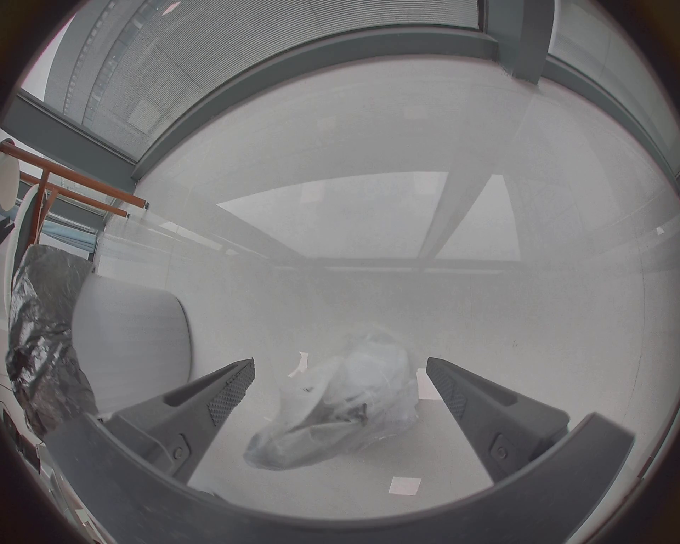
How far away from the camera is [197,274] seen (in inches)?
9.92

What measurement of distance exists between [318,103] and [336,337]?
0.362 metres

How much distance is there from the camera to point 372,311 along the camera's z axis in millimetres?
182

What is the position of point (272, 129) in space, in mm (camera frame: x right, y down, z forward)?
(-119, -253, 265)

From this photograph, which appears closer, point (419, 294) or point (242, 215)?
point (419, 294)

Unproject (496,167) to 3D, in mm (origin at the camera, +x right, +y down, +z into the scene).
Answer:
(178, -119, 151)

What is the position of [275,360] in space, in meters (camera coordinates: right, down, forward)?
(-0.074, 0.102, 0.195)

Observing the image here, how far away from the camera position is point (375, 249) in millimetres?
189

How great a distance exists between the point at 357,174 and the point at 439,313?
0.179 metres

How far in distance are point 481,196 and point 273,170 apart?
0.273 m

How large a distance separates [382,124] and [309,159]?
11.2cm

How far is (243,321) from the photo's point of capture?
215 millimetres

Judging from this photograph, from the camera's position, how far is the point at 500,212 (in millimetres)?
154

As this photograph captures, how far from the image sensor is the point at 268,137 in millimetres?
262

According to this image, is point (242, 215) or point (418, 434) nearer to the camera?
point (418, 434)

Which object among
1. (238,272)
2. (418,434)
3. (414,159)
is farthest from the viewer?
(238,272)

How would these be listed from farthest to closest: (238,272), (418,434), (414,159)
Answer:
(238,272), (414,159), (418,434)

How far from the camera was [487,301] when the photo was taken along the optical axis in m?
0.146

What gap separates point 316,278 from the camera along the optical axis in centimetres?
20.5

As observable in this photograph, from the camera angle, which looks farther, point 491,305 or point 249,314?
point 249,314

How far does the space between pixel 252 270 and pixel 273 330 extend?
3.18 inches

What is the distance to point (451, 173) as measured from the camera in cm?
17.3

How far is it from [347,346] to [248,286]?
0.145 meters
